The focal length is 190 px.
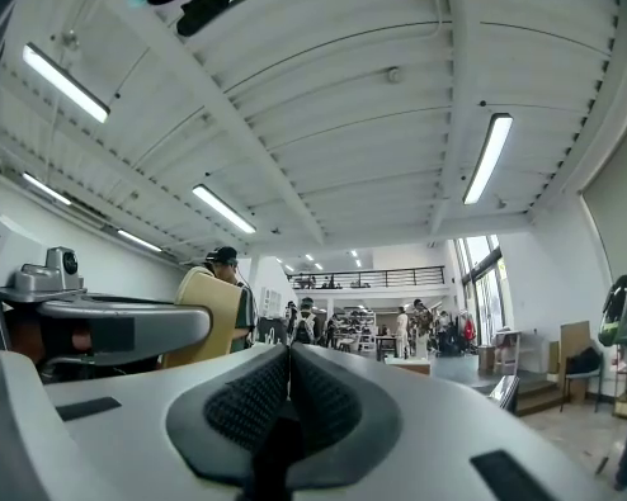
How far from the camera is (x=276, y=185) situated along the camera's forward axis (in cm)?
256.7

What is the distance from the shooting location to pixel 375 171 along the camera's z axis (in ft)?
8.092

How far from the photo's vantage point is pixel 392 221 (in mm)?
3549

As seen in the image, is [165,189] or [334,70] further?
[165,189]

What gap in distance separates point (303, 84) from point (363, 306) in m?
5.032

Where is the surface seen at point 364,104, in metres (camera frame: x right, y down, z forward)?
(0.551, -1.443, 1.626)

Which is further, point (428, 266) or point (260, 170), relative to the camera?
point (428, 266)

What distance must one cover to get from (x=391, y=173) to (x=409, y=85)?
1189mm

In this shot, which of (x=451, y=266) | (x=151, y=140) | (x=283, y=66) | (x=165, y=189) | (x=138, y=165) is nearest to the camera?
(x=283, y=66)

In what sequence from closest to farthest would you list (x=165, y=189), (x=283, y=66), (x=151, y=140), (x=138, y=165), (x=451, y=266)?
(x=283, y=66)
(x=151, y=140)
(x=138, y=165)
(x=165, y=189)
(x=451, y=266)

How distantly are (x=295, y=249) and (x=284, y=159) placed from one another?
87.67 inches

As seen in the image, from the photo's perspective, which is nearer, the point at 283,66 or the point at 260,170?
the point at 283,66

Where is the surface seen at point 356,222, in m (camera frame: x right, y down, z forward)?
(0.824, -0.534, 3.668)

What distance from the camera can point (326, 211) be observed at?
3360mm

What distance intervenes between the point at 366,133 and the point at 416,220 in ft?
7.058

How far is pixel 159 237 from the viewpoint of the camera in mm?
4315

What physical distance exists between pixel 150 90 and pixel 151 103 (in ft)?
0.548

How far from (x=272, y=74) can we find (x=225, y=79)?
46.3 centimetres

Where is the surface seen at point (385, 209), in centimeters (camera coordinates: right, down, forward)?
(125.3, -69.5, 324.1)

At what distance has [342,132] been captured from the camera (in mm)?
1945

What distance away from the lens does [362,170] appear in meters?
2.464

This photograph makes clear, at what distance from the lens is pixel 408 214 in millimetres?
3338

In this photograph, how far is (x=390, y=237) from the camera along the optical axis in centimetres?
364.5
